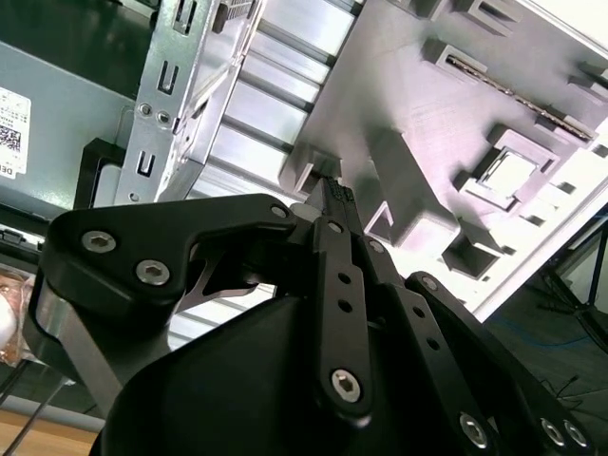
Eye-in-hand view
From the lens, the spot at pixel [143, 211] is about 8.9 cm away.
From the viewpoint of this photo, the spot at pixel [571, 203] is 35.5 cm away.
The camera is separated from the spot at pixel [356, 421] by 6.0 cm.
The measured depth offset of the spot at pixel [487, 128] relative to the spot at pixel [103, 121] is 15.2 cm.
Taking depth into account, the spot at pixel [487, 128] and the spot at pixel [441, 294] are 24.6 cm apart.
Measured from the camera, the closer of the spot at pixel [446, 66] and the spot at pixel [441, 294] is the spot at pixel [441, 294].
